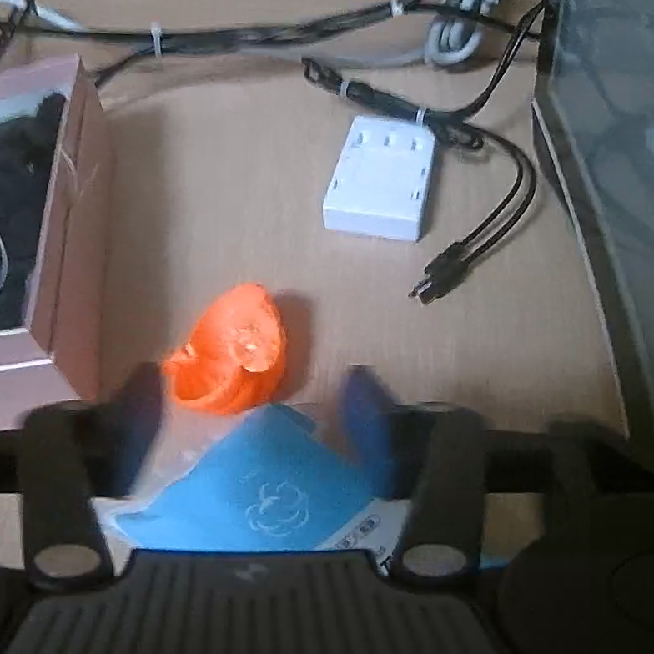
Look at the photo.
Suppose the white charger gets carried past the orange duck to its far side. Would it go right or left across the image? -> Left.
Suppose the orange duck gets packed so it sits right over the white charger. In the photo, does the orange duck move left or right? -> Right.
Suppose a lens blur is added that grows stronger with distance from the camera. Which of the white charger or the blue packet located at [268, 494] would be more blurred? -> The white charger.
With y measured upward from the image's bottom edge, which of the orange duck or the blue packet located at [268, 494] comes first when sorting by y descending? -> The orange duck.
